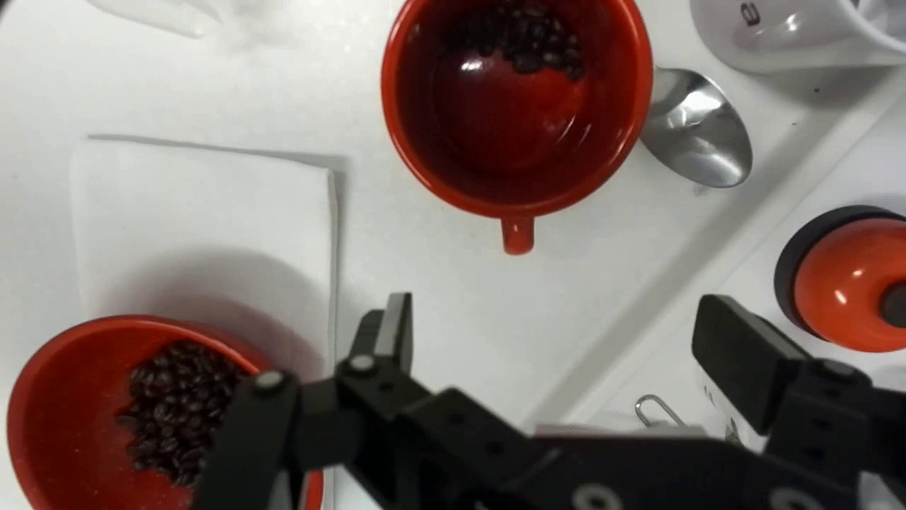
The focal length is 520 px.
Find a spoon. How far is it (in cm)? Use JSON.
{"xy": [701, 134], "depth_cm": 23.4}
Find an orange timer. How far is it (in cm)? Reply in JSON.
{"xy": [856, 283], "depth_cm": 21.8}
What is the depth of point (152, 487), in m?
0.311
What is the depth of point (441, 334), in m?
0.294
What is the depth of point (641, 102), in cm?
17.9
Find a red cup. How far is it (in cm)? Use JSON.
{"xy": [510, 134], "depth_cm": 24.8}
